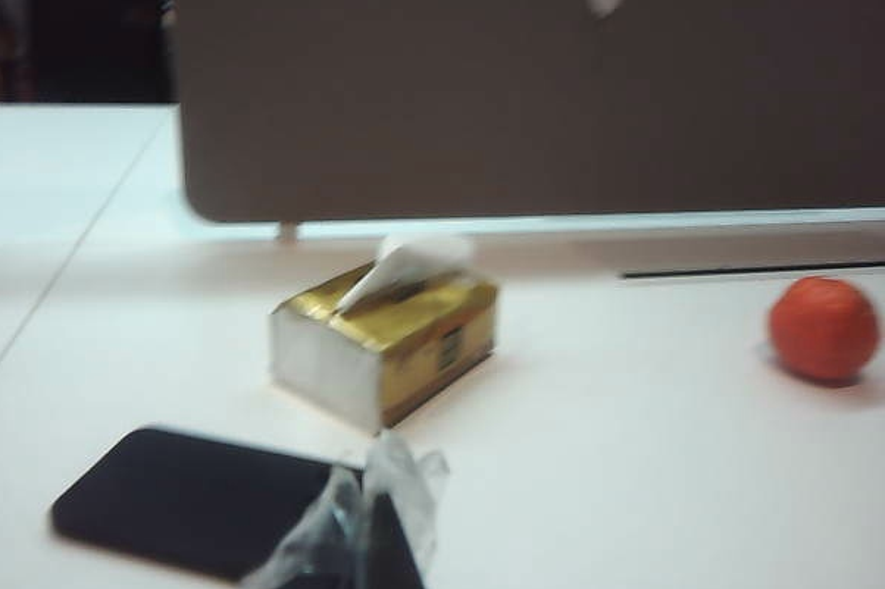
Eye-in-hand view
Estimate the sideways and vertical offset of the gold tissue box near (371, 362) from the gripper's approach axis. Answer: left by 1.0 inches, down by 6.8 inches
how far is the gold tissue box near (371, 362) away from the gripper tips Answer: approx 12.0 inches
